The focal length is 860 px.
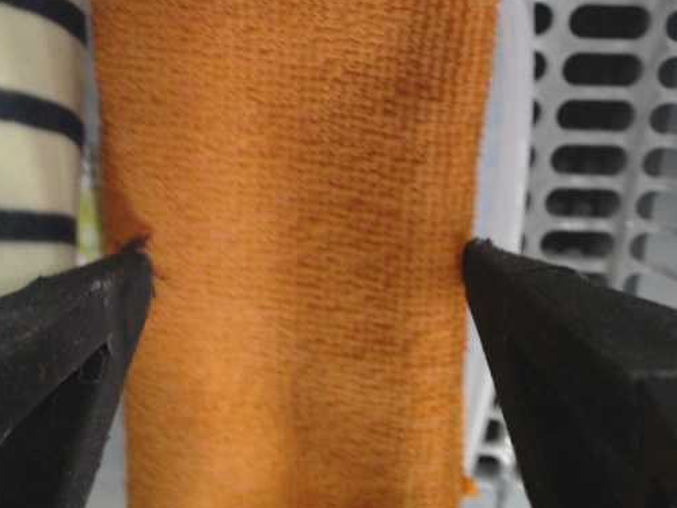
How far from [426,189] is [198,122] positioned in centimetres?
3.9

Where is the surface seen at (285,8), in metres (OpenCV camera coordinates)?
(-0.009, -0.040, 0.138)

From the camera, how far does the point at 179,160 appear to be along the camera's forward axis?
0.476 feet

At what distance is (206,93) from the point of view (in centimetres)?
14.1

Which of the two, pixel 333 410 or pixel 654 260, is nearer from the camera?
pixel 333 410

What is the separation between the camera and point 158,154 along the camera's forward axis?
146mm

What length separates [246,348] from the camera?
0.16 metres

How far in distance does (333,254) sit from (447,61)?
0.124 ft

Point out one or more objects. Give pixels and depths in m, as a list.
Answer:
- cloth (299, 136): 0.144 m

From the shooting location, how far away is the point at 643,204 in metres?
0.28

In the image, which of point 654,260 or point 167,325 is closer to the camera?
point 167,325

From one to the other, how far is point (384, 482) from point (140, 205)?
6.7 cm

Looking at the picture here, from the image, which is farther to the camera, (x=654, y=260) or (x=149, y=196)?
(x=654, y=260)

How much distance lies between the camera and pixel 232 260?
0.489ft

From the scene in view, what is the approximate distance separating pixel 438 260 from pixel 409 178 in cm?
1.5

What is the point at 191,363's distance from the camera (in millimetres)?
155

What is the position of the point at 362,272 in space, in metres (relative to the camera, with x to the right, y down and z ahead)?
(0.004, 0.003, 0.149)

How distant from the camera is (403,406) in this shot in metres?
0.15
